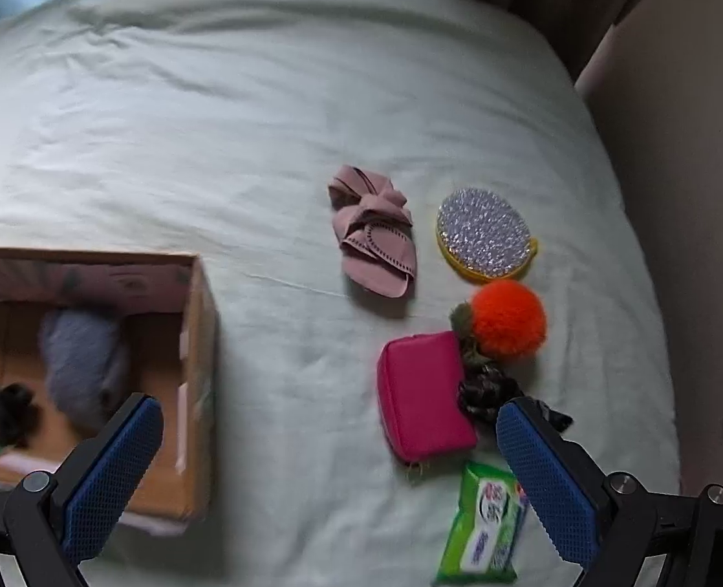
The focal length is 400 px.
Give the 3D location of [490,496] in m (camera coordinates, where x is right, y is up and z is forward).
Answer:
(0.113, -0.171, 0.296)

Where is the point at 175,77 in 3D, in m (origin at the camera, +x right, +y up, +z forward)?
(-0.253, 0.304, 0.452)

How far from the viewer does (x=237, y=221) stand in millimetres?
388

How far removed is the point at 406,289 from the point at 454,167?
0.192m

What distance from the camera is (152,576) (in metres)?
0.234

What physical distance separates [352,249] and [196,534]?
0.943ft

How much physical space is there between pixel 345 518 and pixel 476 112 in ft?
1.724

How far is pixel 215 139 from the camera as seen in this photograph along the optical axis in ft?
1.390

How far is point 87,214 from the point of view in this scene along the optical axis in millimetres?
351

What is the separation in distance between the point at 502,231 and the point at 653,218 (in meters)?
0.381

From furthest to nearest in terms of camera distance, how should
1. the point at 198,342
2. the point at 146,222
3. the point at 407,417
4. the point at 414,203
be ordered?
the point at 414,203, the point at 146,222, the point at 407,417, the point at 198,342

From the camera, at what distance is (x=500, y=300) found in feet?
1.094

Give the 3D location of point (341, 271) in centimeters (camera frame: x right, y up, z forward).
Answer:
(-2.0, 2.2, 39.0)

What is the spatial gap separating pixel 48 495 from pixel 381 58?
2.019ft

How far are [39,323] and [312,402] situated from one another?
0.275 meters

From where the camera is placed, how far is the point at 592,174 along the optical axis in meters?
0.508

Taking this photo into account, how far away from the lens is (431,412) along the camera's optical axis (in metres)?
0.304

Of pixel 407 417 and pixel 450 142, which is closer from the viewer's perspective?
pixel 407 417

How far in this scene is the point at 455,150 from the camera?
48.4 cm

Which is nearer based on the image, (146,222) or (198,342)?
(198,342)

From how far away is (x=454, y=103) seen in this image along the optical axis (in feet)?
1.674

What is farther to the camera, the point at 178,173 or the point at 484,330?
the point at 178,173

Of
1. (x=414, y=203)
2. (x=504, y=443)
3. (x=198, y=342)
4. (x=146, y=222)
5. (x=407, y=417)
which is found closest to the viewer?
(x=504, y=443)
